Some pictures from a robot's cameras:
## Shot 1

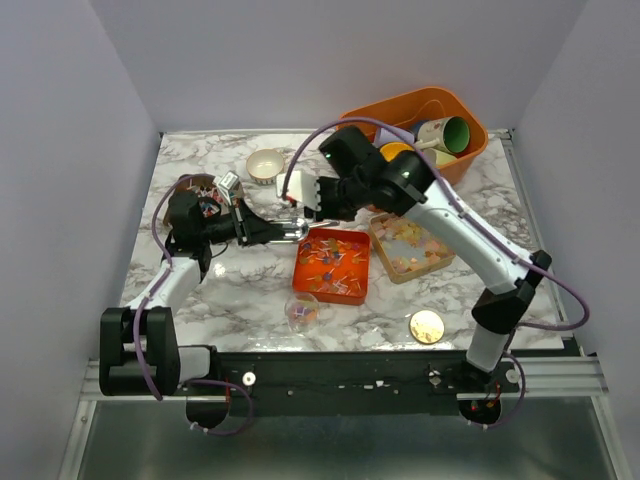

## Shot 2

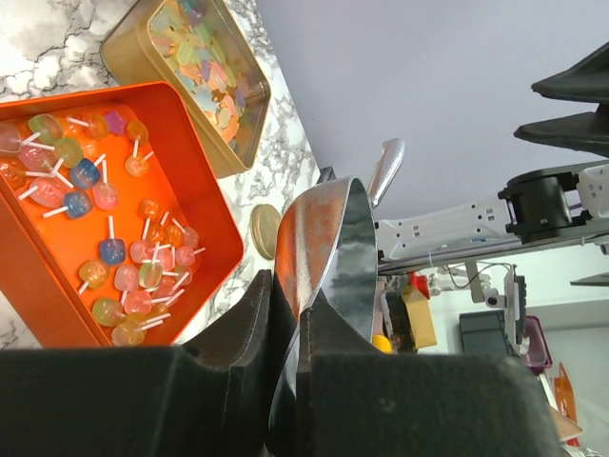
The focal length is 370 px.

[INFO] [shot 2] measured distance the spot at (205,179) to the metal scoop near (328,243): 27.4 cm
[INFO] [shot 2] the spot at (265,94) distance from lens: 53.6 cm
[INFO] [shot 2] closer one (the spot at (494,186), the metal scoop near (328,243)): The metal scoop near (328,243)
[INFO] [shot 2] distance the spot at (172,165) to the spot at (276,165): 28.9 cm
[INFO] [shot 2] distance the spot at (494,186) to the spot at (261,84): 59.5 cm
